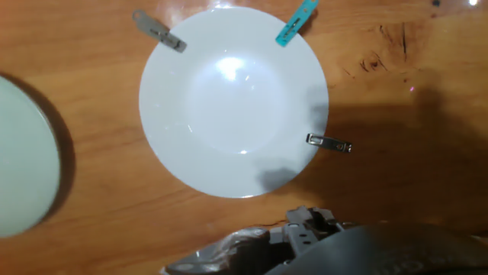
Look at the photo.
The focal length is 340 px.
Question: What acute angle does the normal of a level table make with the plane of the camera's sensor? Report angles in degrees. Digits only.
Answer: 78

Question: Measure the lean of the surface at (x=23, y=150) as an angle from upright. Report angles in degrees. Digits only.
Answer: 89

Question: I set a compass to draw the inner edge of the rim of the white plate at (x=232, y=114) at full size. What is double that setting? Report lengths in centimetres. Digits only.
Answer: 19.2

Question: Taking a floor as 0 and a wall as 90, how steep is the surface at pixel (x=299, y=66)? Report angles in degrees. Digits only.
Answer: 32

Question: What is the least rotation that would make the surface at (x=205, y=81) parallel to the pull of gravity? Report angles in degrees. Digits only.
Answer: 84

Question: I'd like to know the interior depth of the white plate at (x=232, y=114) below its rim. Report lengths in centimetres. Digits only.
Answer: 2.8

